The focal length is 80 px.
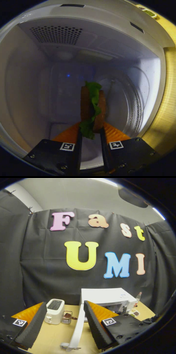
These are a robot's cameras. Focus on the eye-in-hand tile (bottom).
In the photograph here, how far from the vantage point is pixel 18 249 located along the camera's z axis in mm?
565

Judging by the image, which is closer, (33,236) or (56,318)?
(56,318)

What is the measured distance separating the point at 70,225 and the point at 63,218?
0.17 m

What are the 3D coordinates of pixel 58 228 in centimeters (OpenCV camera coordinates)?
(-31.2, -49.6, 76.8)

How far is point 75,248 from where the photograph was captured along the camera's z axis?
78.1cm

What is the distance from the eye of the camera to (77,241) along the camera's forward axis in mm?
793

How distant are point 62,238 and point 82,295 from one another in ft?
2.19

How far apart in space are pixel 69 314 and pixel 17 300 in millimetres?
587

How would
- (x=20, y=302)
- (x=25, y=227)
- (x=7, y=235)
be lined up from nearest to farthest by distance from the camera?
(x=7, y=235) → (x=20, y=302) → (x=25, y=227)

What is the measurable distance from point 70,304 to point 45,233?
0.96 metres

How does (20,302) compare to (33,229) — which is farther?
(33,229)

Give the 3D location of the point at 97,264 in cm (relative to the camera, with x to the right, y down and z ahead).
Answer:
(9.8, -1.6, 82.6)

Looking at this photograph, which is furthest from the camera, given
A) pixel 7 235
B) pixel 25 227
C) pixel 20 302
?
pixel 25 227

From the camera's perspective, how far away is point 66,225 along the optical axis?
78.6 cm

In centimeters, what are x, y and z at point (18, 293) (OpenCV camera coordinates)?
(-69.8, 34.7, 53.1)

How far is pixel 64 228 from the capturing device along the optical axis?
2.553 ft

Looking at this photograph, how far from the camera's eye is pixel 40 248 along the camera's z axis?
0.69 metres

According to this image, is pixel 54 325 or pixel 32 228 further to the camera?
pixel 32 228

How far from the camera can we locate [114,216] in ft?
2.92

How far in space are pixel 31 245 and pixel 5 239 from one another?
323 millimetres

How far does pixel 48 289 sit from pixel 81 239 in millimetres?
709

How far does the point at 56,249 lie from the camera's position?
2.418ft

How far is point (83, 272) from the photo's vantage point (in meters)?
0.79
